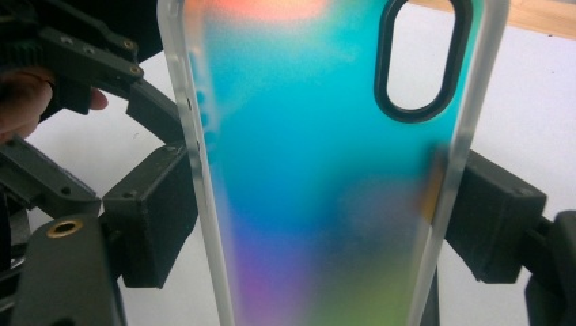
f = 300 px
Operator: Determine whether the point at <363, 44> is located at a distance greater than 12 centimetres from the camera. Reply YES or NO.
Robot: NO.
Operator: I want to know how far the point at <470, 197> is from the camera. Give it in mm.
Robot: 79 millimetres.
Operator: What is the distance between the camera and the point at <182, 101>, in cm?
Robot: 7.1 centimetres.
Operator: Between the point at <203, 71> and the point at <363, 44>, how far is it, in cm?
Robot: 3.6 centimetres.
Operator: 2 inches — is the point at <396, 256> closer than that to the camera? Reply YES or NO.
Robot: NO.
